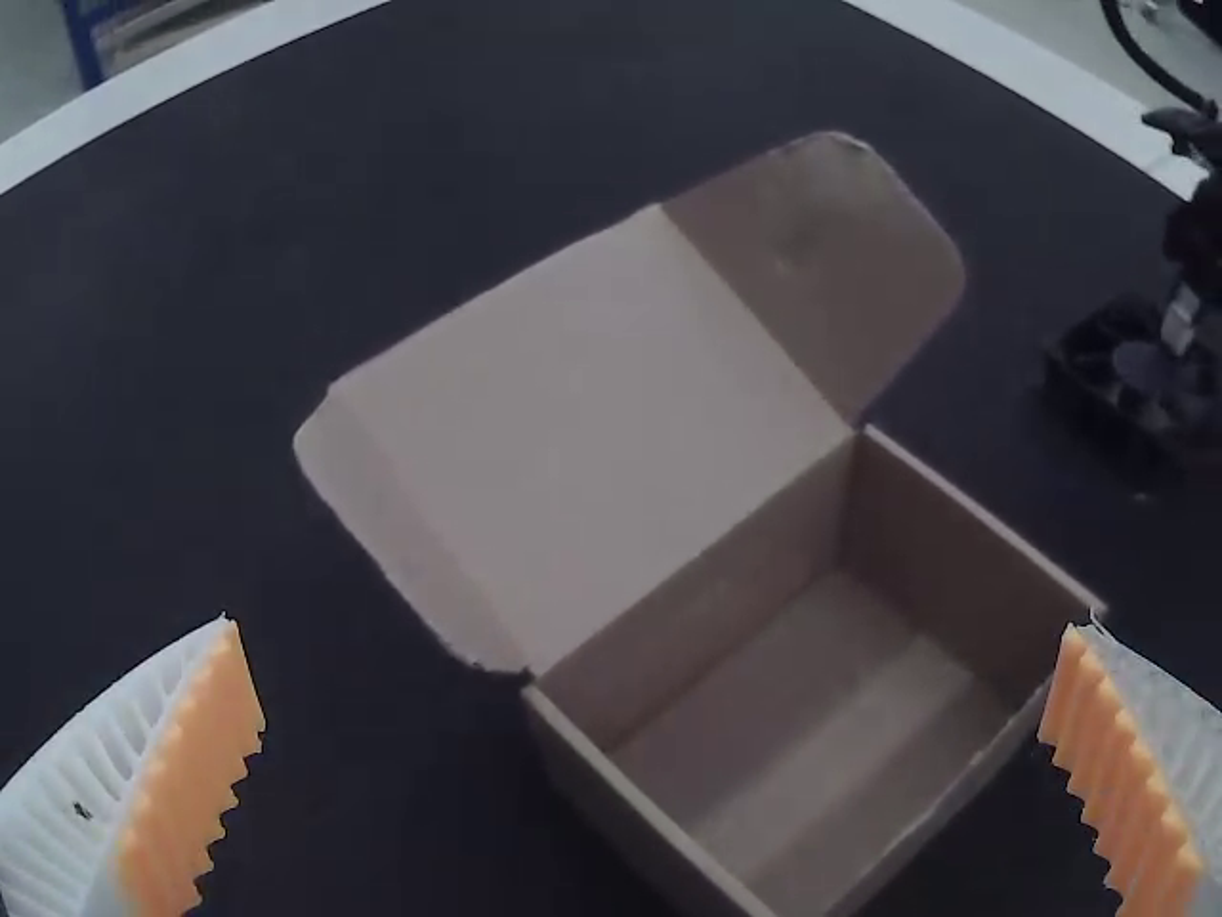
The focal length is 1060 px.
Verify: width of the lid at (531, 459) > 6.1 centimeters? yep
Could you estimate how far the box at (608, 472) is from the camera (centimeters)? 37.5 centimeters
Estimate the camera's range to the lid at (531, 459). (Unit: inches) 14.6 inches
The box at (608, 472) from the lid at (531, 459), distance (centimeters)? 2.8 centimeters
